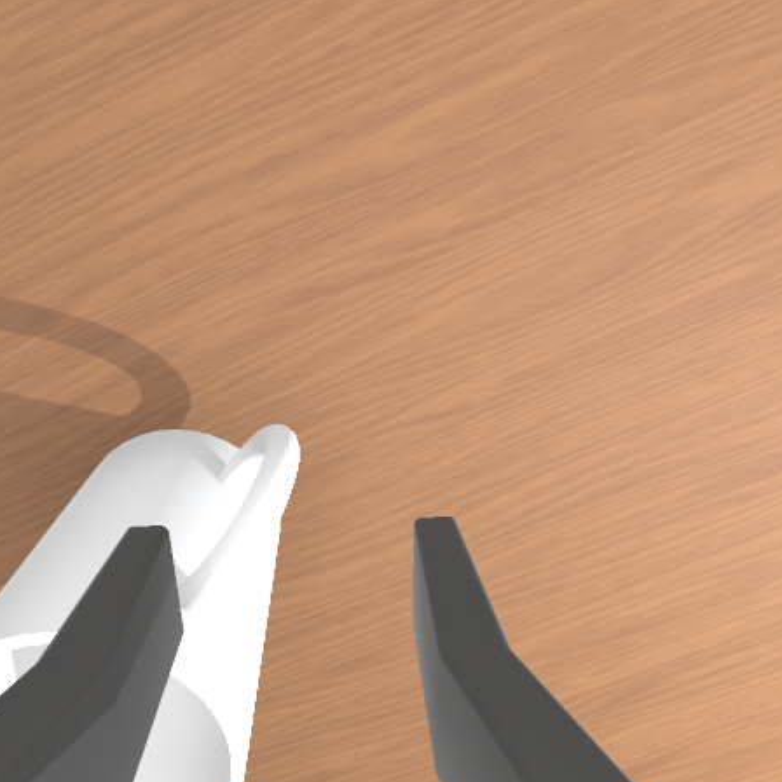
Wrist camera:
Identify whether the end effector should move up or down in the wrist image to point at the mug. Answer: down
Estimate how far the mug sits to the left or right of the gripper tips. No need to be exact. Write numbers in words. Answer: twenty-three millimetres to the left
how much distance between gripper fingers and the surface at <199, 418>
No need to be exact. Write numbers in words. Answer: one hundred thirty-seven millimetres
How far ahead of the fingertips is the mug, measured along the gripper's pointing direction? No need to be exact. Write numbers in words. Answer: thirty-one millimetres
